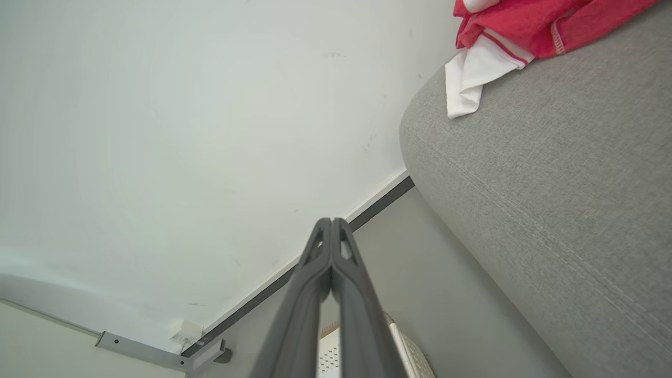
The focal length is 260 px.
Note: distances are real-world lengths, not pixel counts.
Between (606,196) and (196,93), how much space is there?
66.8 cm

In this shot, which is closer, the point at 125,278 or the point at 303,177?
the point at 303,177

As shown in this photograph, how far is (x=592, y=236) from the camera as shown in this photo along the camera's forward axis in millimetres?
154

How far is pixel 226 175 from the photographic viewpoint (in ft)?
2.203

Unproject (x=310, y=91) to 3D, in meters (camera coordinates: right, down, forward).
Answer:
(-0.059, -0.268, 0.588)

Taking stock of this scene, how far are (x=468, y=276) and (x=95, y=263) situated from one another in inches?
40.73

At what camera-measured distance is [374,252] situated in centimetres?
73.1

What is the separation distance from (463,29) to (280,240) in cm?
69.5

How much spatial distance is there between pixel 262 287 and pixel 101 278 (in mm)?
508

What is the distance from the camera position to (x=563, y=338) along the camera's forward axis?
17.9 cm

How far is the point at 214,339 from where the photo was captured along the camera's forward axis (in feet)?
3.338

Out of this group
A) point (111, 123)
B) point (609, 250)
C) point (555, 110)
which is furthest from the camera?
point (111, 123)

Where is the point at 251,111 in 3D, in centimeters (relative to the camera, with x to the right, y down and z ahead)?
(-19.5, -22.5, 59.4)

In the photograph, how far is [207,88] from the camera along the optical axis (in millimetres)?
556

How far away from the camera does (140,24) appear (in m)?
0.475

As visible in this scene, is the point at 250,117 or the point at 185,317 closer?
the point at 250,117

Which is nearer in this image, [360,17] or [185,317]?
[360,17]

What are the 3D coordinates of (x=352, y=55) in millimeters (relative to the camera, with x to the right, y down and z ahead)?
(36, -334, 559)

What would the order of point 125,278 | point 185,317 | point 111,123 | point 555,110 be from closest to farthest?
point 555,110, point 111,123, point 125,278, point 185,317

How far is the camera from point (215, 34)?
50.4 centimetres

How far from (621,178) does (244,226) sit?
2.523 ft

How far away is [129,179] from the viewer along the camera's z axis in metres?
0.640

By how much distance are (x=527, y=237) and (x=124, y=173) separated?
0.807 m
